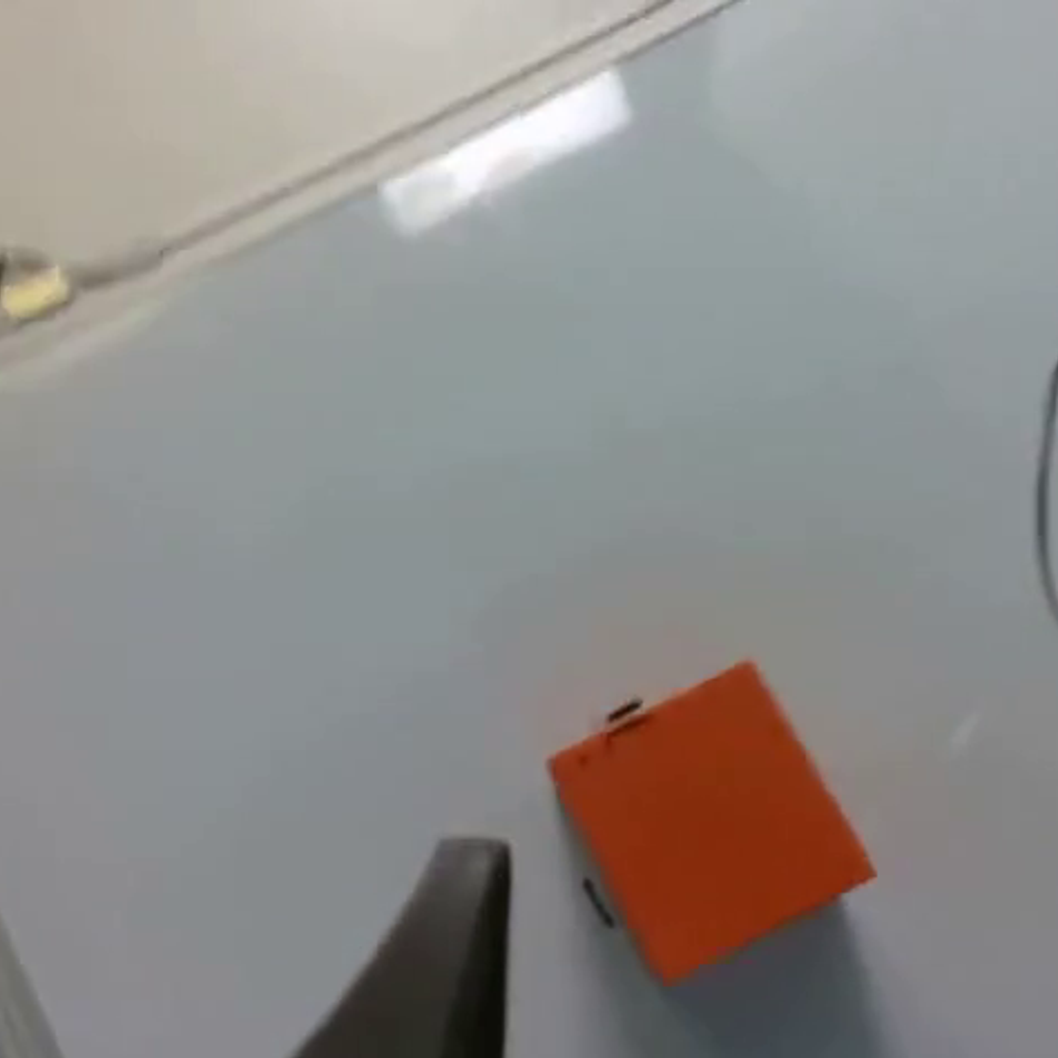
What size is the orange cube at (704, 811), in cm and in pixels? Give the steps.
Physical size: about 4.9 cm
Edges: (651, 708), (767, 930)
Apparent size = sqrt((767 - 651)^2 + (930 - 708)^2) = 250 px
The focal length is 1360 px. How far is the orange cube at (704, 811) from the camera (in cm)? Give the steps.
Depth = focal length * physical size / apparent size = 1360 * 4.9 / 250 = 26.7 cm
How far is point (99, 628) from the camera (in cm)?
34.7
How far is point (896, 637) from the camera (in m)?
0.335
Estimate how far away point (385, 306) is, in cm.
37.7
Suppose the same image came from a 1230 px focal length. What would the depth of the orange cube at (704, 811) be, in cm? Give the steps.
Depth = focal length * physical size / apparent size = 1230 * 4.9 / 250 = 24.1 cm
